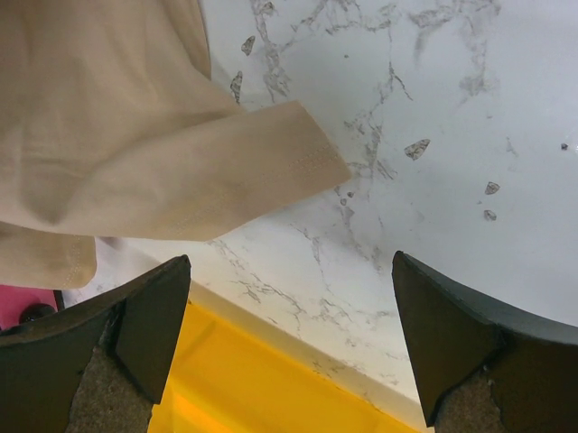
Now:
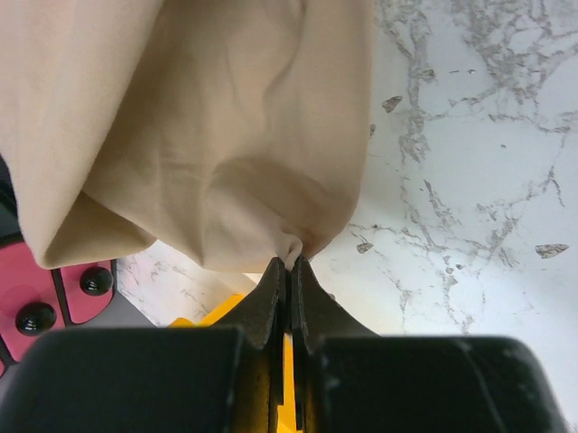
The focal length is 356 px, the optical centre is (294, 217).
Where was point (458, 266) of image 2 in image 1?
[349, 194]
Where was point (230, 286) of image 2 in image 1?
hidden
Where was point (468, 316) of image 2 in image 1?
[374, 247]
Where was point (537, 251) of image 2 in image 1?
[407, 154]
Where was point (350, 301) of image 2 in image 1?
[272, 268]
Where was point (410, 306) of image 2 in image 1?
[323, 254]
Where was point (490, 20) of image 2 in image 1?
out of view
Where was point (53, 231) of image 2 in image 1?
out of view
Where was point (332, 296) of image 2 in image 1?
[255, 267]
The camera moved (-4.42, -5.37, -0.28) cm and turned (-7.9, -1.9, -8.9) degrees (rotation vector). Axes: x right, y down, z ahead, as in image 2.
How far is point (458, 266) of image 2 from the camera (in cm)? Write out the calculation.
In image 1: (349, 194)
Lens distortion: small
Corrected for the turn = (349, 194) rotated by (7.9, 1.9, 8.9) degrees = (369, 154)
Disparity in y = 154 - 266 = -112 px
Pixels from centre = 154 - 217 = -63 px
Depth = (focal length × move down - pixels from centre × move ahead) / disparity = (356 × (-5.37) - (-63) × (-0.28)) / (-112) = (-1911.72 - 17.64) / (-112) = -1929.36 / (-112) = 17.2 cm
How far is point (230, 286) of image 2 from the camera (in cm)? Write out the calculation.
In image 1: hidden, so can't triangulate
Estimated depth ≈ 29.2 cm
